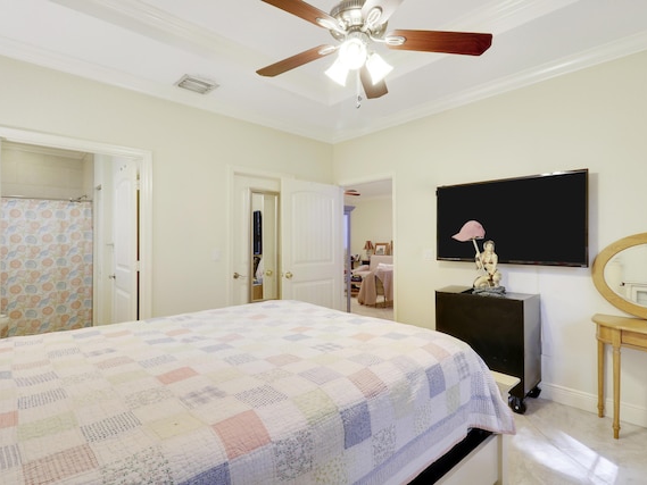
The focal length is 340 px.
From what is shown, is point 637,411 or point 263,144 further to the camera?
point 263,144

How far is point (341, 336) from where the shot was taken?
1575 mm

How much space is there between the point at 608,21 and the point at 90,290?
551cm

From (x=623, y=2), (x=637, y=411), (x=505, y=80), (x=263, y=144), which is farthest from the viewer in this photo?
(x=263, y=144)

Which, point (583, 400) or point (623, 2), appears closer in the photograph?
point (623, 2)

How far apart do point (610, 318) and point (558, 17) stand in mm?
1960

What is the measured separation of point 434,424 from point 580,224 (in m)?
2.00

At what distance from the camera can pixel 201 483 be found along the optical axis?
28.0 inches

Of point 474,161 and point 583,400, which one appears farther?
point 474,161

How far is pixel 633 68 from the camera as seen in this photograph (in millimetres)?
2204

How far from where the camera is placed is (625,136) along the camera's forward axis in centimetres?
223

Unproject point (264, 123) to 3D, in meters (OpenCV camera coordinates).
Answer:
(-0.63, -1.28, 3.62)

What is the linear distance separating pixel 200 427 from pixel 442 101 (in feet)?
10.7

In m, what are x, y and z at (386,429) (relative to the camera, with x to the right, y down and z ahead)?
(0.20, 0.59, 1.06)

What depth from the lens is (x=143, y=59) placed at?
2511mm

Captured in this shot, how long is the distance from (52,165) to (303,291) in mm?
3563

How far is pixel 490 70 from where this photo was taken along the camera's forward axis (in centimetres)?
261

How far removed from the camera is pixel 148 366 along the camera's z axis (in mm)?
1232

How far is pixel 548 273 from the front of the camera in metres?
2.58

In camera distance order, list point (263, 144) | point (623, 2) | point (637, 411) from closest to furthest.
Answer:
1. point (623, 2)
2. point (637, 411)
3. point (263, 144)

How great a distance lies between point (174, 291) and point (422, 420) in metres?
2.52

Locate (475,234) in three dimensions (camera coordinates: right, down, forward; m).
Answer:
(1.29, -0.07, 2.78)

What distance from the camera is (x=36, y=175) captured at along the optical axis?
13.9 ft
